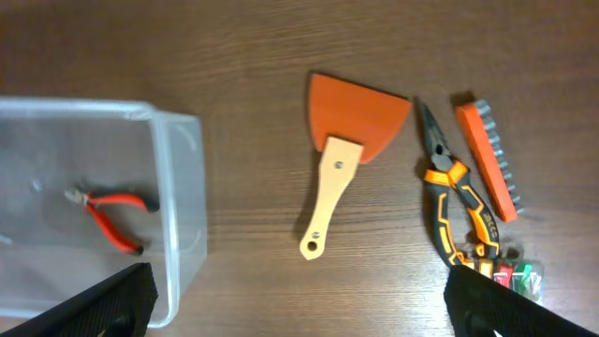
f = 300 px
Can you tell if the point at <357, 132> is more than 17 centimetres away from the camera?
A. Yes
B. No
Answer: A
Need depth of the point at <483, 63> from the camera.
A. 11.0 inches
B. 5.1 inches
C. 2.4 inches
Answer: A
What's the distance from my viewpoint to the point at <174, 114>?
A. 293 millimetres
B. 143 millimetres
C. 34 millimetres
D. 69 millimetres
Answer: A
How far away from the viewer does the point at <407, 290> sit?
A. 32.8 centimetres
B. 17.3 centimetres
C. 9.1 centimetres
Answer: A
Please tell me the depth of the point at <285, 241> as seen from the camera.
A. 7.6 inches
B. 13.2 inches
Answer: B
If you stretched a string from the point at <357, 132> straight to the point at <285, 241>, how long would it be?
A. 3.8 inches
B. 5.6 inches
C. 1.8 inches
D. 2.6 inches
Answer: B
